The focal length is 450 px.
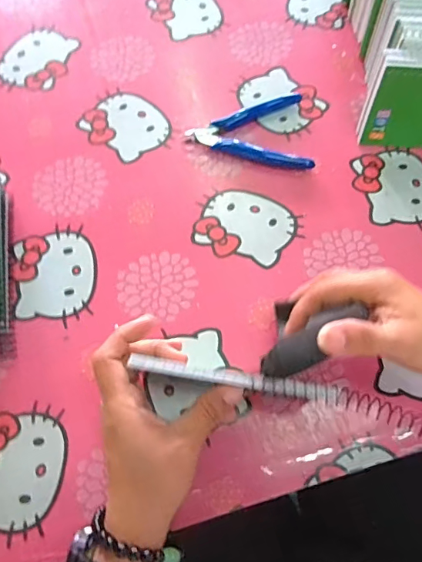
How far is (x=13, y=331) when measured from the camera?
0.364 meters

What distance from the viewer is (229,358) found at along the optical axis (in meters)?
0.358

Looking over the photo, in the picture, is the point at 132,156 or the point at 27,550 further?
the point at 132,156

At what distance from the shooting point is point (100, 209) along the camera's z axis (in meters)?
0.408

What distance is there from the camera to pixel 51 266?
38.8 centimetres

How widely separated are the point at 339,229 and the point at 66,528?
32.1cm

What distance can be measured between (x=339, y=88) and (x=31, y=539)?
0.478 metres

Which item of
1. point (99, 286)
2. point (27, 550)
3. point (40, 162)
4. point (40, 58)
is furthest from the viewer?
point (40, 58)

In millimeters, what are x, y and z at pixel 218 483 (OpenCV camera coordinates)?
(5, 147, 324)

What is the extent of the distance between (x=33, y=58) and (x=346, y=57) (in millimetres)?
330

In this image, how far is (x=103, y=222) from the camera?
40.3 cm

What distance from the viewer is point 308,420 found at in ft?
1.123

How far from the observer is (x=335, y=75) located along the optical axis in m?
0.464

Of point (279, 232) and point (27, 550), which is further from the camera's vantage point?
point (279, 232)

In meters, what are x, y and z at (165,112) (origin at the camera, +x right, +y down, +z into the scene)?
(-0.046, -0.168, 0.449)

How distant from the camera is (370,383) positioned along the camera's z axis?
1.149ft

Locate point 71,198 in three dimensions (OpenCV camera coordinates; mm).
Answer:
(-128, -76, 412)

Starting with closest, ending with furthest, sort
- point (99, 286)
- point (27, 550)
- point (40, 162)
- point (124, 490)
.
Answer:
point (124, 490) → point (27, 550) → point (99, 286) → point (40, 162)

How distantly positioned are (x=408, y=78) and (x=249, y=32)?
19.6 centimetres

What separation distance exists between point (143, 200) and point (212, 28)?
0.743ft

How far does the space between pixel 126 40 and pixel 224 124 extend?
0.510 ft

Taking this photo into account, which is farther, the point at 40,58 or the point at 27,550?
the point at 40,58

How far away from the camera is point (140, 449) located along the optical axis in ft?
0.866
